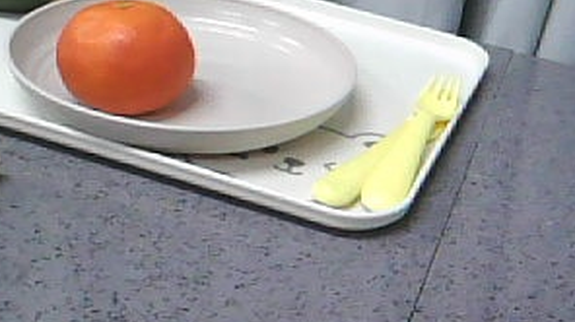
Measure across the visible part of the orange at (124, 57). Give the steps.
Real size ≈ 7.1 cm
Edge pixels: (57, 57), (195, 57)
Apparent size = 195 - 57 = 138 px
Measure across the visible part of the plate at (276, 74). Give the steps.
Real size ≈ 19.5 cm
Edge pixels: (11, 60), (354, 83)
Apparent size = √((354 - 11)² + (83 - 60)²) = 344 px
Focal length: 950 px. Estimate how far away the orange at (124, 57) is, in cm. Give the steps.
Depth = focal length × real size / apparent size = 950 × 7.1 / 138 = 48.9 cm
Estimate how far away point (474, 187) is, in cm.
53.2
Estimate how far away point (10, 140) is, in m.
0.505
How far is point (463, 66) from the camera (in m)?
0.668
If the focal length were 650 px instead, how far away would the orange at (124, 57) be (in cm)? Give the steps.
Depth = focal length × real size / apparent size = 650 × 7.1 / 138 = 33.4 cm
